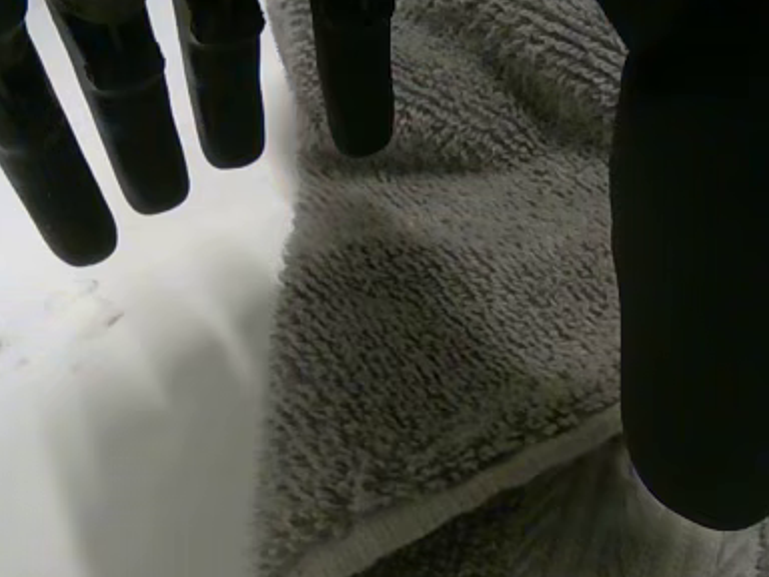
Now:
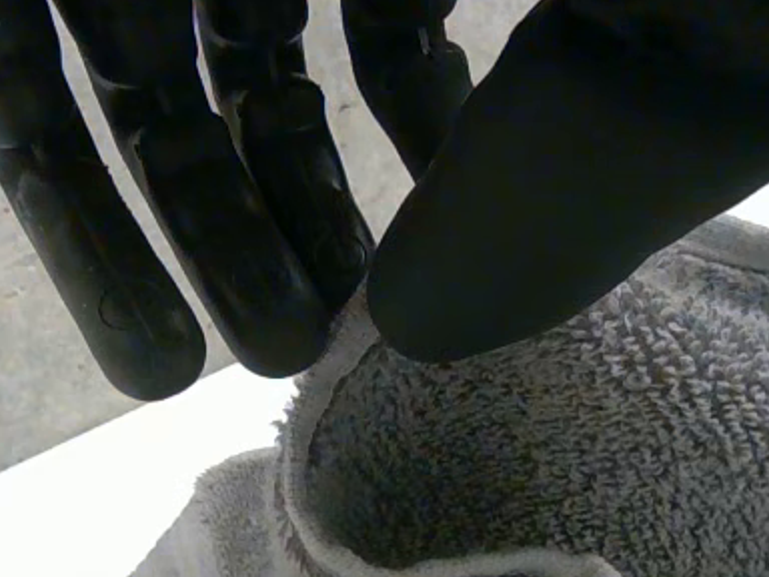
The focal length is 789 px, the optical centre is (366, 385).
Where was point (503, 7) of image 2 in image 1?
out of view
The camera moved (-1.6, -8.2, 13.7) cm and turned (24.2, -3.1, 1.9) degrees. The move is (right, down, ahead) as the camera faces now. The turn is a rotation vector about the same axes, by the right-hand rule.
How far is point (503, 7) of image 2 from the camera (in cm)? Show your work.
Match in image 1: out of view, so can't triangulate
Depth ≈ 73.4 cm
